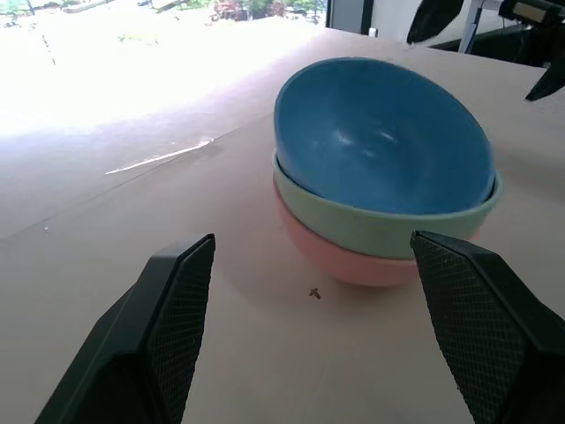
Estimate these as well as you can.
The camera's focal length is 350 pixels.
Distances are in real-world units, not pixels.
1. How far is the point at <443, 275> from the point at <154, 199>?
26.8 cm
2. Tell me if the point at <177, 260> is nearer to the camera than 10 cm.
Yes
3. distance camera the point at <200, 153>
36.2 cm
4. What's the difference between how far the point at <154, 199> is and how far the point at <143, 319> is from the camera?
24.2 cm
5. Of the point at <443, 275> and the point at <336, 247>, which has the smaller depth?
The point at <443, 275>
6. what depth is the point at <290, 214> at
20.1 cm
